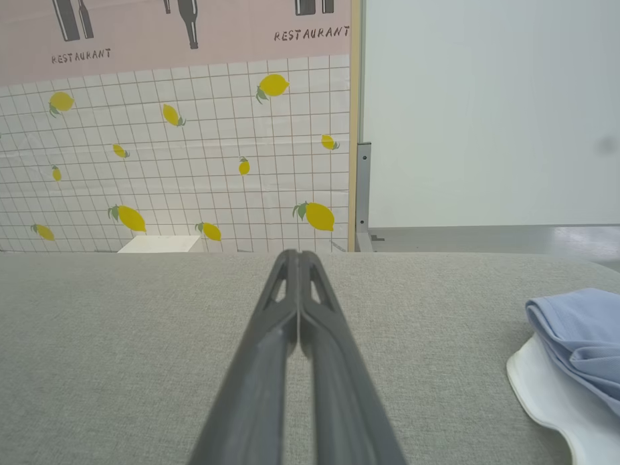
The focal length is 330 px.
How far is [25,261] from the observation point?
0.468 metres

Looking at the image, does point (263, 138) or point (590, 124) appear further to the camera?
point (590, 124)

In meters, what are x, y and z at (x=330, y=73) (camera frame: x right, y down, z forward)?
(0.048, -0.375, 0.783)

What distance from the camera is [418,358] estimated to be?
281mm

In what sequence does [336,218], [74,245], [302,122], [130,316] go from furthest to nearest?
1. [74,245]
2. [336,218]
3. [302,122]
4. [130,316]

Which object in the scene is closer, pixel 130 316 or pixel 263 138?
pixel 130 316

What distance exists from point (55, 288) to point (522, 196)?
3.933ft

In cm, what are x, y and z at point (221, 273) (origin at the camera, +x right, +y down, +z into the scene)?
(-11.1, 5.2, 41.3)

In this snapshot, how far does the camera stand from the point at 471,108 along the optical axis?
95.7 cm

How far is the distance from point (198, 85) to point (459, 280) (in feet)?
2.442

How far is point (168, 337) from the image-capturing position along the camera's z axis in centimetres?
30.4

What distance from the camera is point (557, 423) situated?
228 millimetres

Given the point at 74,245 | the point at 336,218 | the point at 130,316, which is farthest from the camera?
the point at 74,245

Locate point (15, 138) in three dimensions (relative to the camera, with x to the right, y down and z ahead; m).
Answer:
(-0.868, -0.278, 0.895)

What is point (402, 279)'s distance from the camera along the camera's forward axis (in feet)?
1.291

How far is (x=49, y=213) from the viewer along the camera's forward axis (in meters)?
1.009

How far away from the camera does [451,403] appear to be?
0.797 feet

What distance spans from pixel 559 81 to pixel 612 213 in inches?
18.29

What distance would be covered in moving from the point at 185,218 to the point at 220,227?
4.30 inches

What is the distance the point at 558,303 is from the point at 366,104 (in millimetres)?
809

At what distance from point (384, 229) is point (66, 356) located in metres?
0.994

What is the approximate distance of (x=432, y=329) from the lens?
31.2cm
